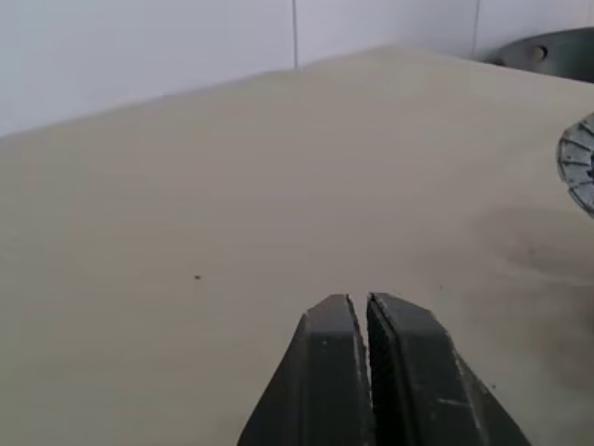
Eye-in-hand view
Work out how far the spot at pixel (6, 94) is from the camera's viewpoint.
About 615 mm

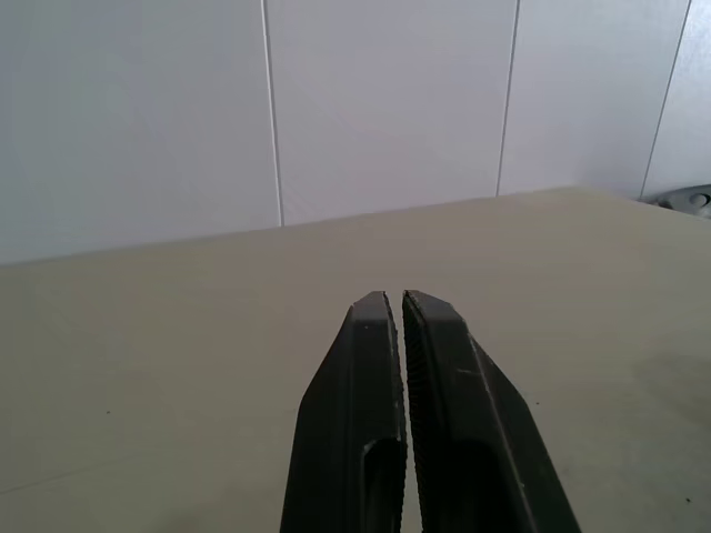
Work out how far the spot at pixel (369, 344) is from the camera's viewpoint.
About 74 mm

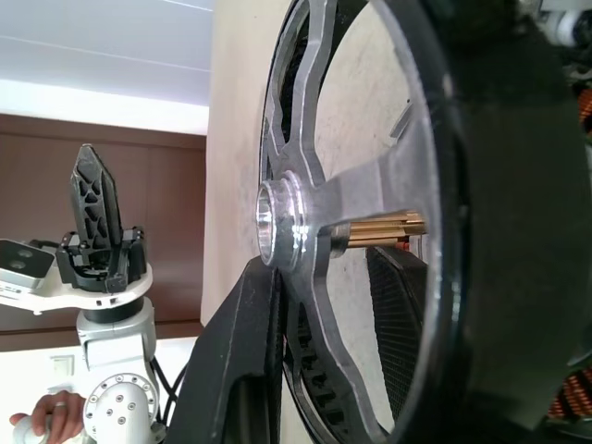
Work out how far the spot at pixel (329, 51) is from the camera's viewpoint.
About 75 mm

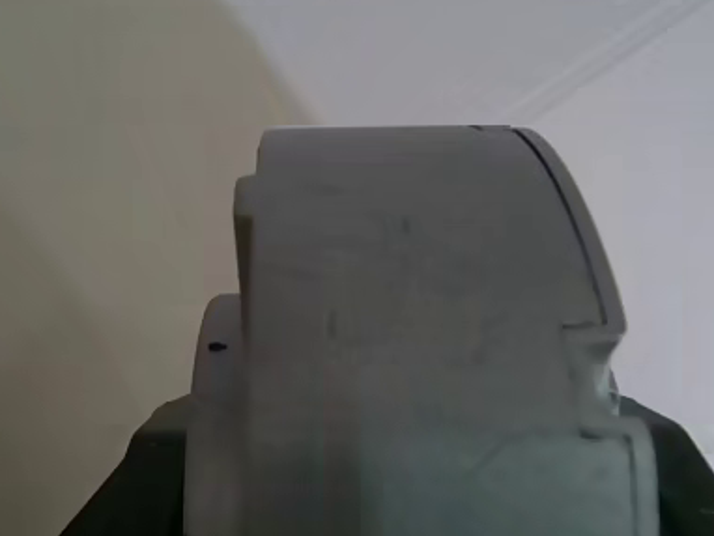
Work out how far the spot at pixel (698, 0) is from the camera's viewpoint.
About 604 mm

